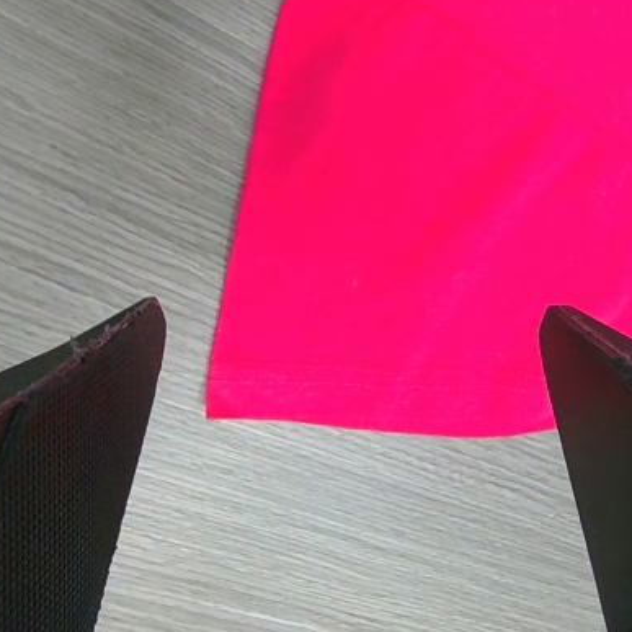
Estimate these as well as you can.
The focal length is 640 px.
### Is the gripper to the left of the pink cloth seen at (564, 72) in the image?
yep

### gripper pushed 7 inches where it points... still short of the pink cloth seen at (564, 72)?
nope

